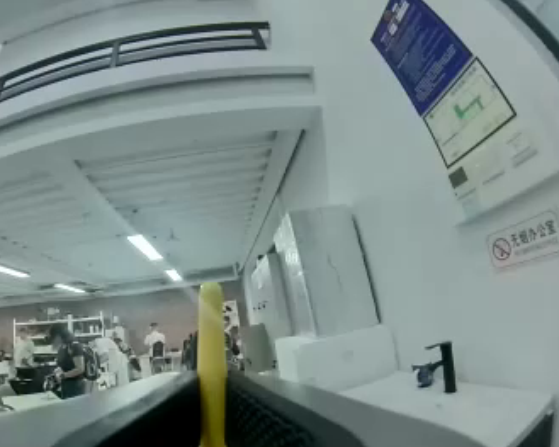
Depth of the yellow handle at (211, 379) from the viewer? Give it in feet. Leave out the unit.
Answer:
0.3
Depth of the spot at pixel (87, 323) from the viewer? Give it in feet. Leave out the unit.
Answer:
13.7
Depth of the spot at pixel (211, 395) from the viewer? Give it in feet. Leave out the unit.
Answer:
0.3
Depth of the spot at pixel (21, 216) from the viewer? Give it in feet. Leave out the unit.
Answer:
7.1
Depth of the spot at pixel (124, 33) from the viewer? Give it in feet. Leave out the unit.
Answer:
6.4
